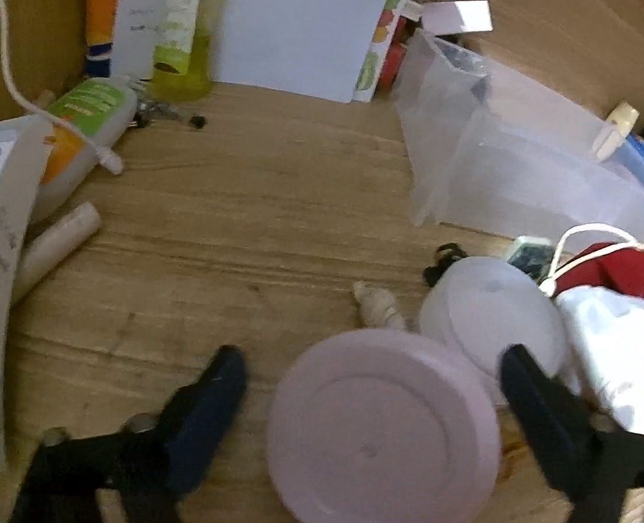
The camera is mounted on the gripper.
Where in the image do you see the wooden desk, and how far from the camera (in centimetres)? Answer "skip" if you can't see it.
[269, 204], 18.3 centimetres
